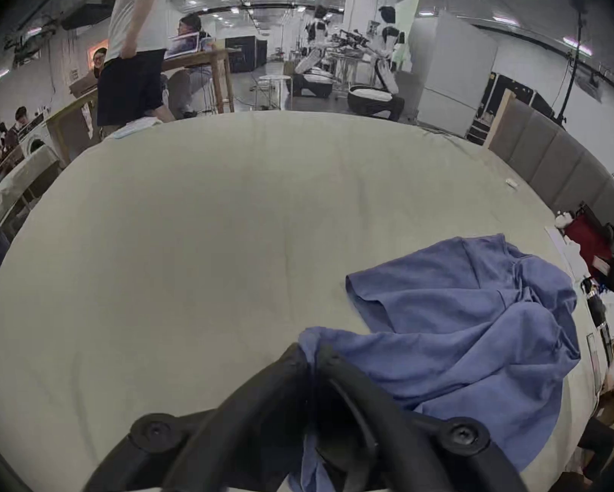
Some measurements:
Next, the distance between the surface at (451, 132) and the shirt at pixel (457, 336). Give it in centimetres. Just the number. 353.8
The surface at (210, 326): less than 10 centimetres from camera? no
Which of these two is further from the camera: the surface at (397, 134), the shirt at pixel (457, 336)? surface at (397, 134)
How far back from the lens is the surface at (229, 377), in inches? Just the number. 6.5
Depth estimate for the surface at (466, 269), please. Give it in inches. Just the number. 10.1
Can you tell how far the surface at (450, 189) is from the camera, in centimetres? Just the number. 42.2
